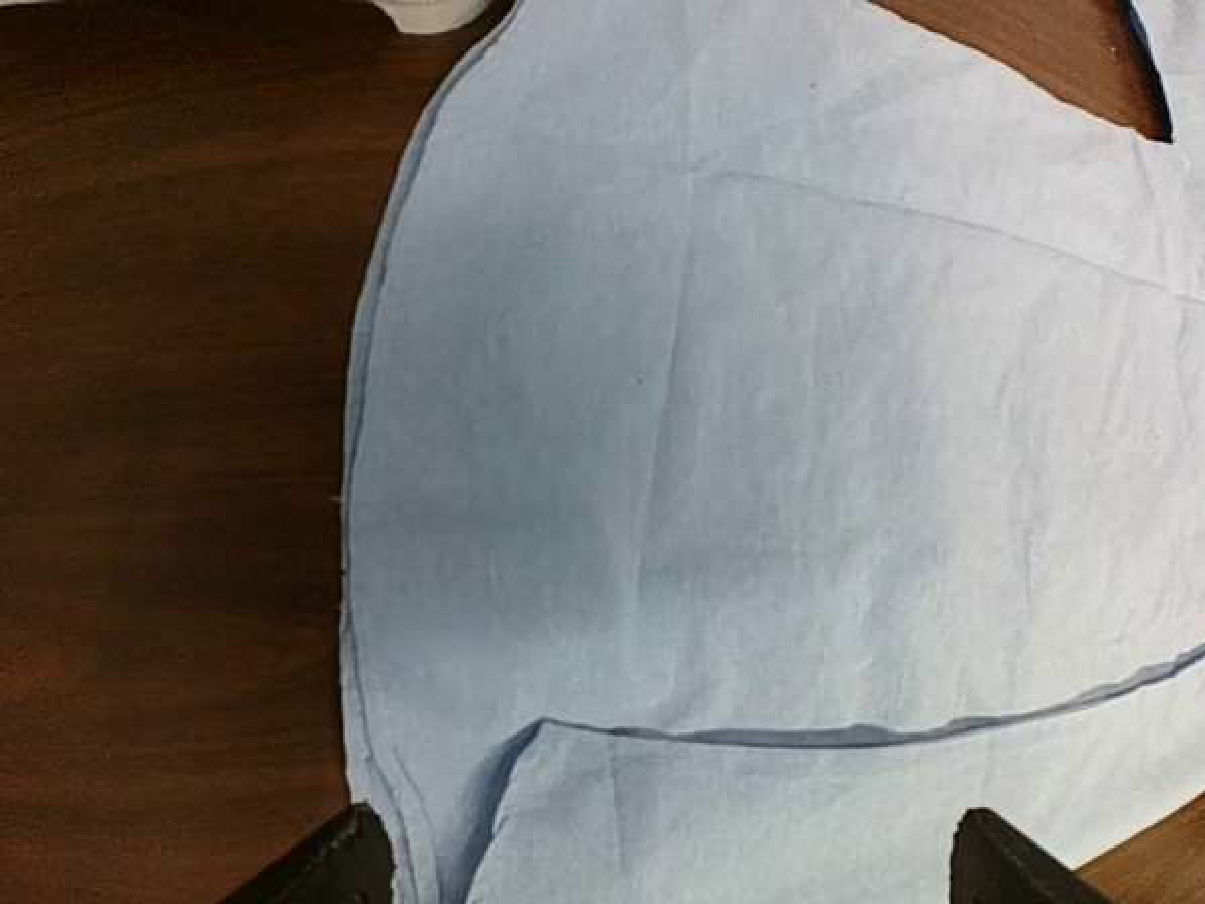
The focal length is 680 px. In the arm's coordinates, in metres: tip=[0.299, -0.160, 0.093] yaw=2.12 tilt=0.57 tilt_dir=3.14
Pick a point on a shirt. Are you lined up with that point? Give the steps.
Shirt: at (808, 507)
Going straight down, the gripper lands at: (571, 724)
Error right in the picture ~ 0.068 m
Error up in the picture ~ 0.058 m
Picture right, in the arm's axes = (cos(yaw), sin(yaw)) = (cos(2.12), sin(2.12)) = (-0.522, 0.853)
Picture up, in the arm's axes = (-sin(yaw), cos(yaw)) = (-0.853, -0.522)
Move = error right * picture right + error up * picture up = 0.068 * (-0.522, 0.853) + 0.058 * (-0.853, -0.522) = (-0.085, 0.028) m
Goal = tip + move = (0.299, -0.160) + (-0.085, 0.028) = (0.214, -0.132) m
Distance to move = sqrt((-0.085)**2 + 0.028**2) = 0.089 m
Lined up (within 0.02 m)? 0.089 >= 0.02, so no
